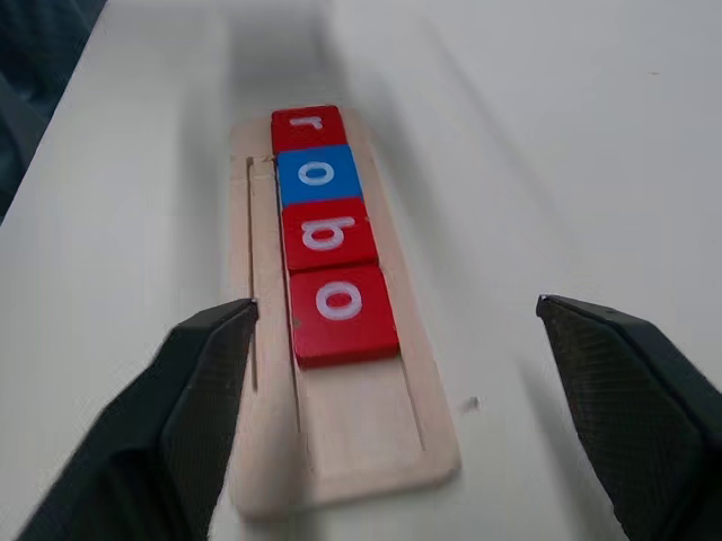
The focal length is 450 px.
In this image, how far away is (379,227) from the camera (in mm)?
165

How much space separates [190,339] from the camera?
0.241 ft

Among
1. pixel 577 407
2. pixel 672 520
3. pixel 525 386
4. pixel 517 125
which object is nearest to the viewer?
pixel 672 520

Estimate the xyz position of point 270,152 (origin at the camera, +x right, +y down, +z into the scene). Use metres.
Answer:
(-0.036, -0.052, 0.192)

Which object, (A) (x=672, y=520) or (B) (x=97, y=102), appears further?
(B) (x=97, y=102)

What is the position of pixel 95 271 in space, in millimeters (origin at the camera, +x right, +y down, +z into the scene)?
(-91, 0, 156)

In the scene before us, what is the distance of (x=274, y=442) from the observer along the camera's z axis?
0.118m

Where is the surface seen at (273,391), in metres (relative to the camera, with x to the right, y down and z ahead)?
(-0.023, 0.034, 0.127)

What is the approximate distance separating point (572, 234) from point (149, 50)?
246 mm

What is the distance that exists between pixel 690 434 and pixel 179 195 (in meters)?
0.175

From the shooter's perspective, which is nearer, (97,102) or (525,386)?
(525,386)

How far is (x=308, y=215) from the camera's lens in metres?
0.156

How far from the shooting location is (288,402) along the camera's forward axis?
0.125m

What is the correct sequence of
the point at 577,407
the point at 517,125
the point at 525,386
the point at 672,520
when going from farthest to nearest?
the point at 517,125 → the point at 525,386 → the point at 577,407 → the point at 672,520

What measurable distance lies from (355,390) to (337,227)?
0.056 meters

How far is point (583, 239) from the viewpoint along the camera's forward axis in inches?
6.38

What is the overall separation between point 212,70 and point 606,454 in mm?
247

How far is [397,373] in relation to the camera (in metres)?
0.129

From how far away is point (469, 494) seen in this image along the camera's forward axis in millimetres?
109

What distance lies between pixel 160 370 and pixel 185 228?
11.2 centimetres

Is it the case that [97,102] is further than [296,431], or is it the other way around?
[97,102]

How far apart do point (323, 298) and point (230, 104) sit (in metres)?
0.134

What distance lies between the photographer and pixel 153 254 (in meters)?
0.160
